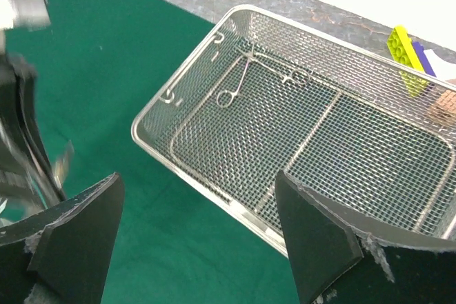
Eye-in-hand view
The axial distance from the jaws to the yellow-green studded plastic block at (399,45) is 11.0 in.
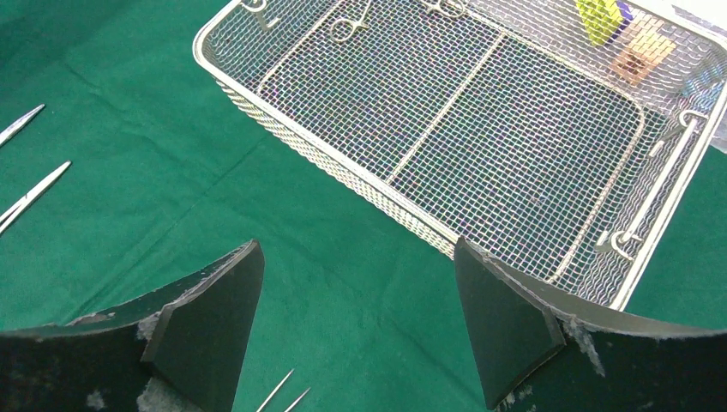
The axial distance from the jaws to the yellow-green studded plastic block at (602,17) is 9.8 in.
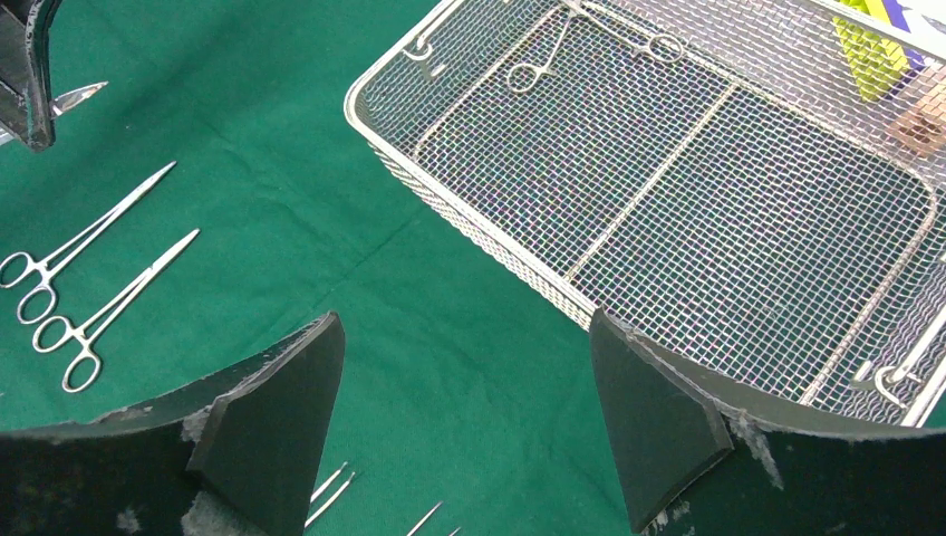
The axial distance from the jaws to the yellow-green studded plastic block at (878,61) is 8.2 in.
